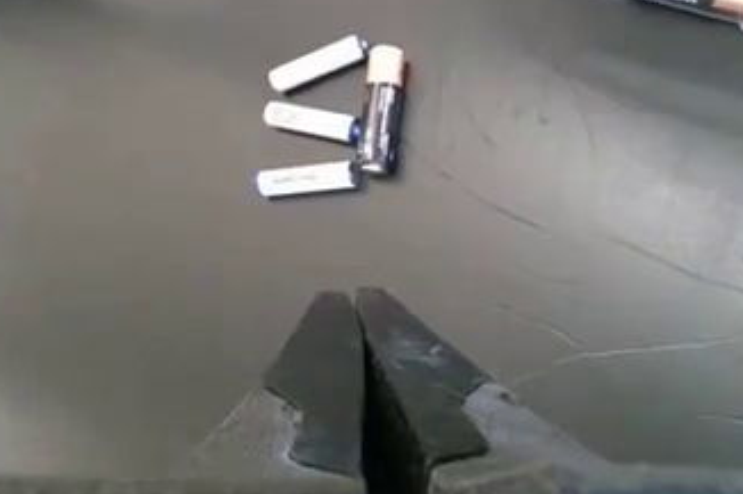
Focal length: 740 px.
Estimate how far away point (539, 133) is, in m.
0.262
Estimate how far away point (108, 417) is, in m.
0.323
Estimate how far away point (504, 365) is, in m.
0.247
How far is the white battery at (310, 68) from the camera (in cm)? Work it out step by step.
Real size ≈ 4.4 cm
Edges: (271, 85), (366, 44)
Size in pixels = sqrt((366 - 271)^2 + (85 - 44)^2) = 103 px
Distance = focal length * real size / size in pixels = 740 * 4.4 / 103 = 31.6 cm
